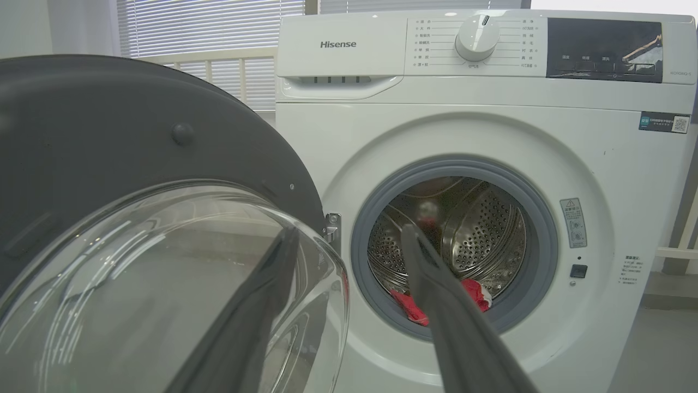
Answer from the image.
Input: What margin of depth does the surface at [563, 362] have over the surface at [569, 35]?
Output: Approx. 0.085 m
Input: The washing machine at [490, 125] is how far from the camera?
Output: Approx. 0.382 m
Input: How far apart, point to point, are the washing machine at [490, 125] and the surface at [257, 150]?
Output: Approx. 0.326 m
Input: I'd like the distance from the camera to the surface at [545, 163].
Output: Approx. 0.382 m
